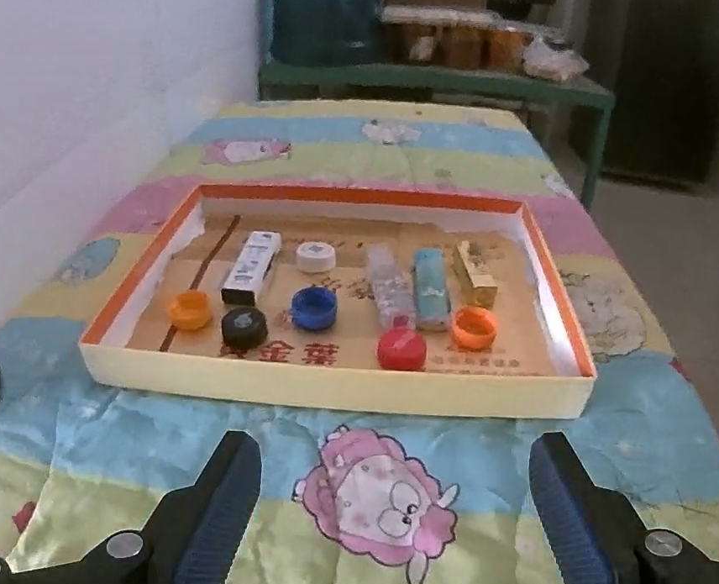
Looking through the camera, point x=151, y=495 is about 229 mm away.
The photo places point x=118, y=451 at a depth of 249 mm.
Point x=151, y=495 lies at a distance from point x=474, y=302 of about 242 mm.
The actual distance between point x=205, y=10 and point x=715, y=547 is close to 875 mm.
